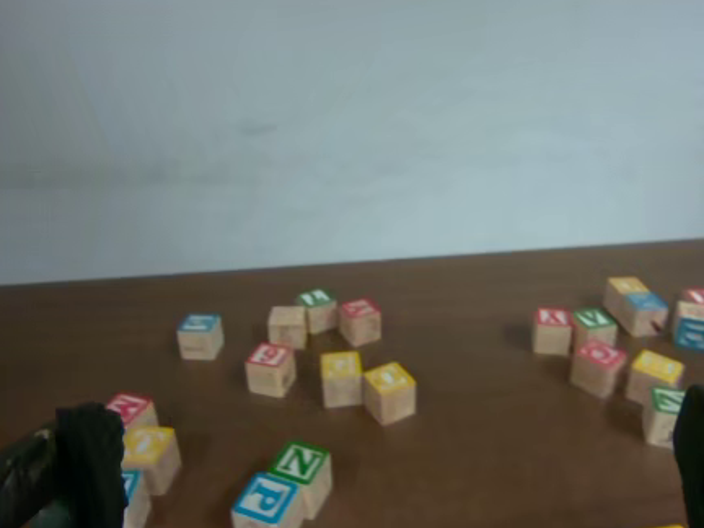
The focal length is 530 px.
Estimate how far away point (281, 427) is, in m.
0.405
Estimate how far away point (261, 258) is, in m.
0.654
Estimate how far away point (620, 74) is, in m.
0.618
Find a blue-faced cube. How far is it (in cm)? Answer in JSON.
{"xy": [271, 507], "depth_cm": 30.3}
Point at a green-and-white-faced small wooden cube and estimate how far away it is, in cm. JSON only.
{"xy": [300, 466], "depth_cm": 33.0}
